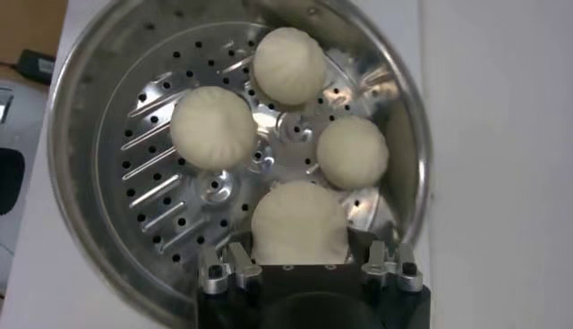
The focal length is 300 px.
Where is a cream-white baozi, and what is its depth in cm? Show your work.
Pixel: (213, 126)
Opposite edges: (170, 128), (256, 128)
Span in the image = 256 - 170 = 86 px
Physical span: about 7.2 cm
Distance = focal length * physical span / span in the image = 300 * 7.2 / 86 = 25.1 cm
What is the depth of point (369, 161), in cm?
27.9
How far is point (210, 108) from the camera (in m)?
0.240
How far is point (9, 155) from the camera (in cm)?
76.1
